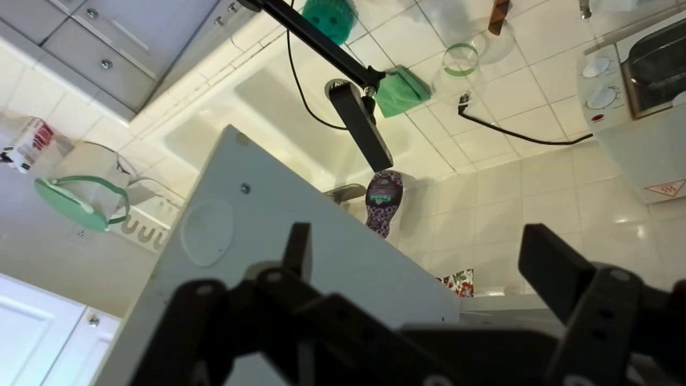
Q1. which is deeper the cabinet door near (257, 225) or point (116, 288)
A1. point (116, 288)

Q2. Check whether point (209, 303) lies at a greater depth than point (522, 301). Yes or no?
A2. no

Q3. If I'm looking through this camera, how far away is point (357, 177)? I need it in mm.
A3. 1217 millimeters

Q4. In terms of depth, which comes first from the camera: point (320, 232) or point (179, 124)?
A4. point (320, 232)

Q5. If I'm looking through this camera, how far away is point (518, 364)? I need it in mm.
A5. 85 millimeters

